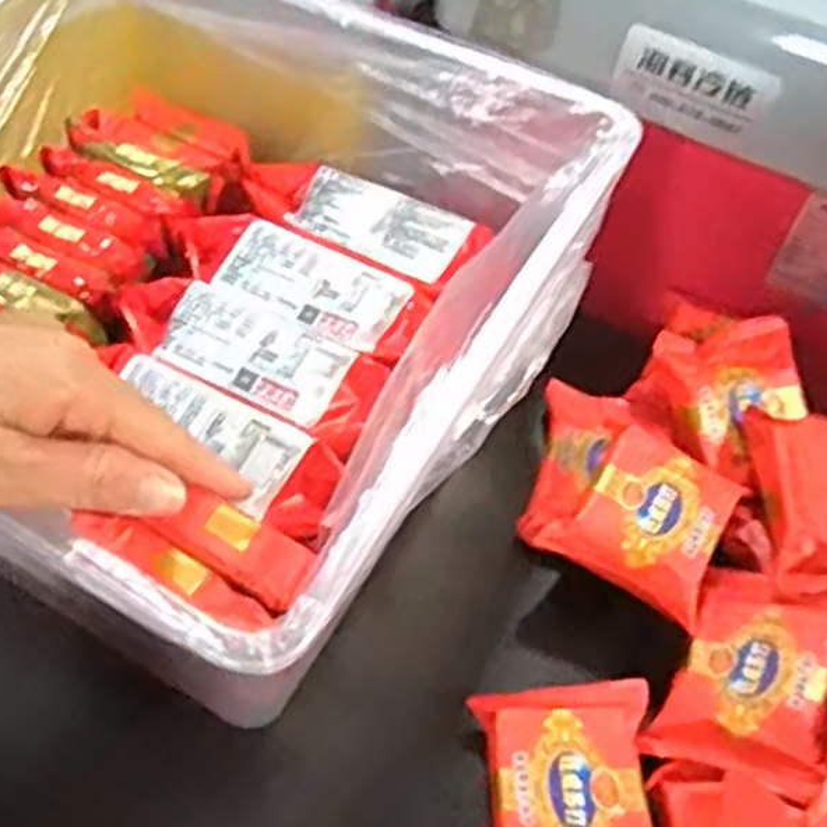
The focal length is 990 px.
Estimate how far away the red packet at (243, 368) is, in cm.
44.7
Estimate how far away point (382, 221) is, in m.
0.49
